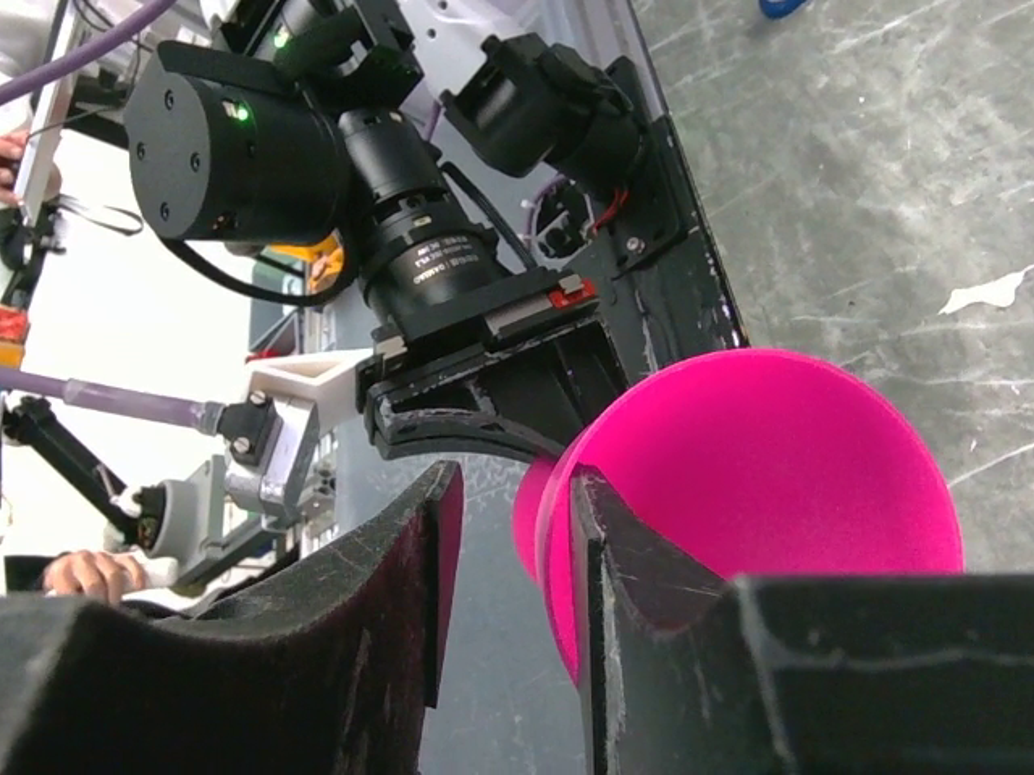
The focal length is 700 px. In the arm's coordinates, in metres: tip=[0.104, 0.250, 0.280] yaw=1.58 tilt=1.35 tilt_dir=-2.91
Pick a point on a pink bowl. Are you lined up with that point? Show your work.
Pink bowl: pixel (764, 460)
Going straight down, the gripper lands at: (946, 577)
Error right in the image ≈ 0.031 m, after correcting for the viewing angle (in raw pixels, the point is left of the landing spot)
Error up in the image ≈ 0.007 m
Image right, in the arm's axes = (cos(yaw), sin(yaw)) = (cos(1.58), sin(1.58)) = (-0.009, 1.000)
Image up, in the arm's axes = (-sin(yaw), cos(yaw)) = (-1.000, -0.009)
Move = error right × image right + error up × image up = 0.031 × (-0.009, 1.000) + 0.007 × (-1.000, -0.009) = (-0.007, 0.031) m
Goal = tip + move = (0.104, 0.250) + (-0.007, 0.031) = (0.097, 0.281) m
Length of the move = √((-0.007)² + 0.031²) = 0.032 m
Lined up (within 0.02 m)? 0.032 ≥ 0.02, so no
